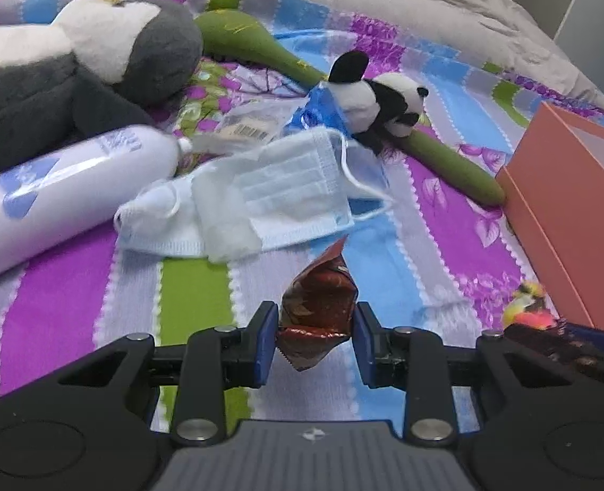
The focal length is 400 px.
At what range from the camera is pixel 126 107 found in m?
0.288

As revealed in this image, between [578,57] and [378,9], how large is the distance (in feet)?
5.854

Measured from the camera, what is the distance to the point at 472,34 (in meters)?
0.589

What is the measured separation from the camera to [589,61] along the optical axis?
1.576 m

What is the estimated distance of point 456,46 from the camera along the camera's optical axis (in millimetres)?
576

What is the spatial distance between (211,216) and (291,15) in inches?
16.18

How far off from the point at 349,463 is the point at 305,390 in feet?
0.534

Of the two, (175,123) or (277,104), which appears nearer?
(175,123)

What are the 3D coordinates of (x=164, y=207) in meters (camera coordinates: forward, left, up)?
(0.249, 0.090, 0.024)

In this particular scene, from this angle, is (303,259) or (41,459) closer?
(41,459)

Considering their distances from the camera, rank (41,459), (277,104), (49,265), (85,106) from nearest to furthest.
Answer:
(41,459) < (49,265) < (85,106) < (277,104)

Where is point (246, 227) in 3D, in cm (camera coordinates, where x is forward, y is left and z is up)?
(28.0, 3.9, 1.3)

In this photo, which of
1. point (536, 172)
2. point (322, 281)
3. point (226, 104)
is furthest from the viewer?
point (226, 104)

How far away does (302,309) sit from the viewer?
150mm

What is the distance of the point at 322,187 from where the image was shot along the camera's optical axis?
282mm

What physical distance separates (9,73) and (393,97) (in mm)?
323

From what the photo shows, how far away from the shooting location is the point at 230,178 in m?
0.287

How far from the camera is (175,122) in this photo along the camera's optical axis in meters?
0.334

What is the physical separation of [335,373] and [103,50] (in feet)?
0.966

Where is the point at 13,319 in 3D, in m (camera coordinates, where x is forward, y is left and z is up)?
(0.188, 0.172, -0.047)

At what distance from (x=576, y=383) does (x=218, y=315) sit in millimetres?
199

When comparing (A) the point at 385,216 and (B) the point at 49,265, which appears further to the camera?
(A) the point at 385,216

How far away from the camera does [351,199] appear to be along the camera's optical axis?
0.319m
